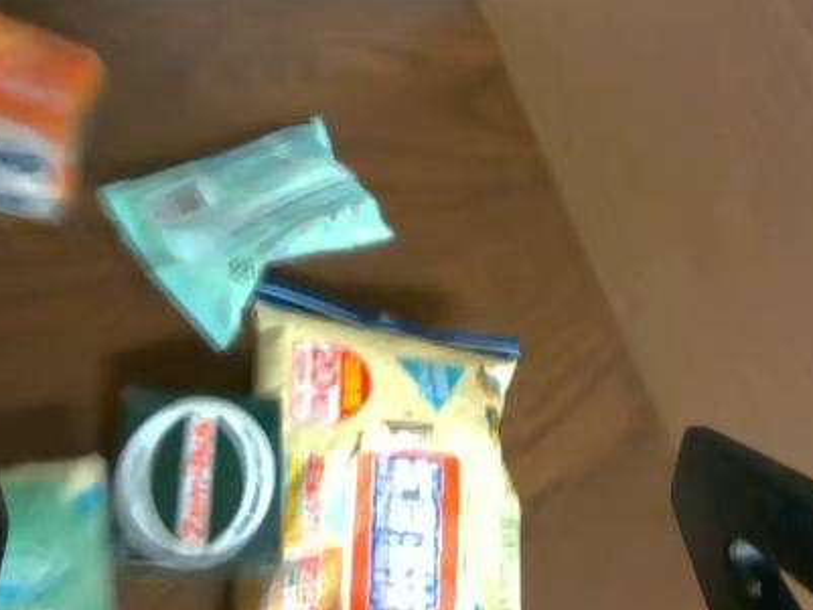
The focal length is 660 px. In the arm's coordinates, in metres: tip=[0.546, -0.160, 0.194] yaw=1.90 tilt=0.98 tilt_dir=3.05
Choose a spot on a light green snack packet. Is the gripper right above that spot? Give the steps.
Light green snack packet: pixel (55, 570)
Where the gripper would land: (73, 533)
Error right in the picture ≈ -0.003 m
Error up in the picture ≈ -0.012 m
Picture right, in the arm's axes = (cos(yaw), sin(yaw)) = (cos(1.90), sin(1.90)) = (-0.323, 0.946)
Picture up, in the arm's axes = (-sin(yaw), cos(yaw)) = (-0.946, -0.323)
Move = error right × picture right + error up × picture up = -0.003 × (-0.323, 0.946) + (-0.012) × (-0.946, -0.323) = (0.012, 0.001) m
Target = tip + move = (0.546, -0.160) + (0.012, 0.001) = (0.558, -0.159) m
Length of the move = √(0.012² + 0.001²) = 0.012 m
Lined up (within 0.02 m)? 0.012 < 0.02, so yes
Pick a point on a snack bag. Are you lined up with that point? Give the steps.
Snack bag: pixel (15, 82)
Where the gripper would land: (73, 533)
Error right in the picture ≈ -0.050 m
Error up in the picture ≈ 0.165 m
Picture right, in the arm's axes = (cos(yaw), sin(yaw)) = (cos(1.90), sin(1.90)) = (-0.323, 0.946)
Picture up, in the arm's axes = (-sin(yaw), cos(yaw)) = (-0.946, -0.323)
Move = error right × picture right + error up × picture up = -0.050 × (-0.323, 0.946) + 0.165 × (-0.946, -0.323) = (-0.140, -0.101) m
Target = tip + move = (0.546, -0.160) + (-0.140, -0.101) = (0.406, -0.261) m
Length of the move = √((-0.140)² + (-0.101)²) = 0.173 m
Lined up (within 0.02 m)? 0.173 ≥ 0.02, so no
